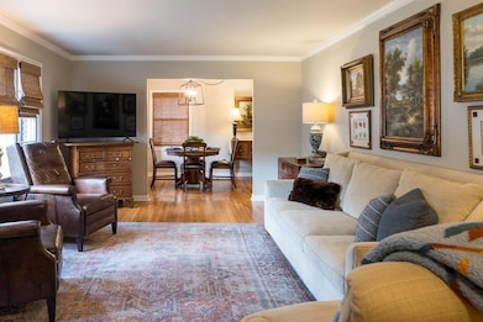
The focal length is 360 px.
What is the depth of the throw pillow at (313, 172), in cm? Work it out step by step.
Endpoints: (298, 172), (329, 175)
Physical span ~ 32.0 cm
Apparent span = sqrt((329 - 298)**2 + (175 - 172)**2) = 31 px
Distance = focal length * physical span / apparent span = 360 * 32.0 / 31 = 371.6 cm
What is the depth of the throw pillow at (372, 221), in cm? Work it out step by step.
Endpoints: (382, 195), (361, 241)
Physical span ~ 33.3 cm
Apparent span = sqrt((382 - 361)**2 + (241 - 195)**2) = 51 px
Distance = focal length * physical span / apparent span = 360 * 33.3 / 51 = 235.1 cm
